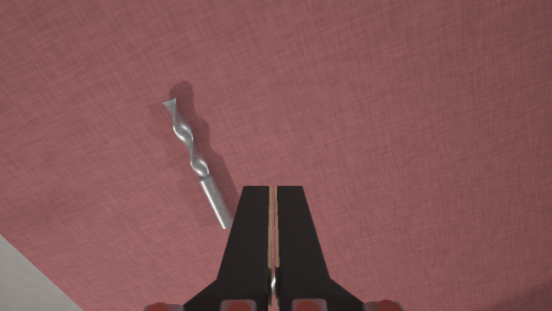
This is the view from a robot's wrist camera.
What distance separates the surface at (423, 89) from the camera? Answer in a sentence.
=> It's about 6 inches away.
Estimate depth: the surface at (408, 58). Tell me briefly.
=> Depth: 5 inches.
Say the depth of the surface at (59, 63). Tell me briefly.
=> Close to 5 inches.
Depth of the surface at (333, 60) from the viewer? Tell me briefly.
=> Roughly 5 inches.
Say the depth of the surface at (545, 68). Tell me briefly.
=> Close to 5 inches.
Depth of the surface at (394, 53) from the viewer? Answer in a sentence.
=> The surface at (394, 53) sits about 5 inches away.
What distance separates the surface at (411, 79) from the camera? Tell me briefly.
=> Roughly 5 inches from the viewpoint.
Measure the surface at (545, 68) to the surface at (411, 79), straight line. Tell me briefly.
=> Roughly 3 inches in a straight line.
